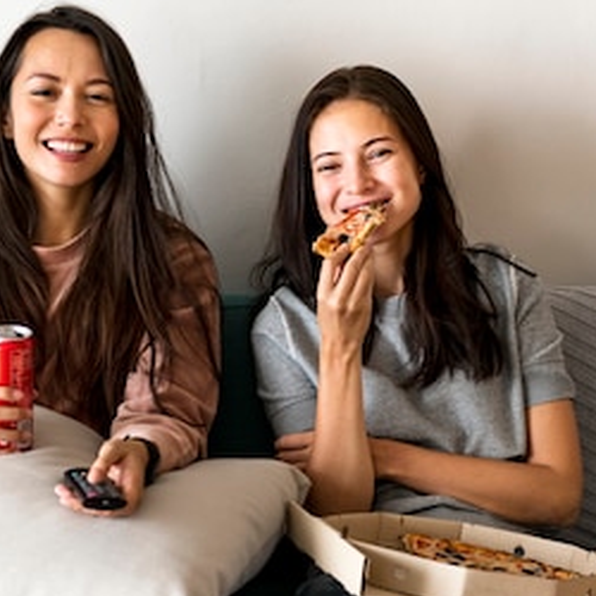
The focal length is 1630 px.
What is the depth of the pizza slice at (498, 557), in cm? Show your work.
Endpoints: (402, 550), (576, 573)
Physical span ≈ 21.7 cm
Span in the image = √((576 − 402)² + (573 − 550)²) = 176 px
Depth = focal length × physical span ÷ span in the image = 1630 × 21.7 ÷ 176 = 201.0 cm
